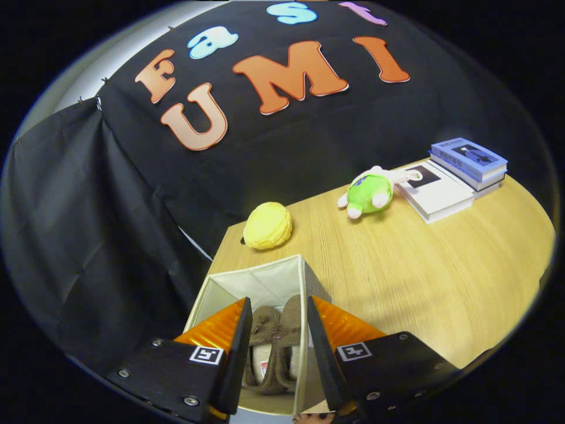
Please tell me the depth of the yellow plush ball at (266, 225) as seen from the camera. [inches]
21.7in.
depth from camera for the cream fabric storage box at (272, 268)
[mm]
Roughly 278mm.
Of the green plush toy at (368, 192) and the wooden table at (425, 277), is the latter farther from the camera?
Nope
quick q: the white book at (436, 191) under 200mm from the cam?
Nope
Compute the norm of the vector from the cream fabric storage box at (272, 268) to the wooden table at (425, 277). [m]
Roughly 0.297m.
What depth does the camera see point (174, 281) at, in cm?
78.2cm from the camera.
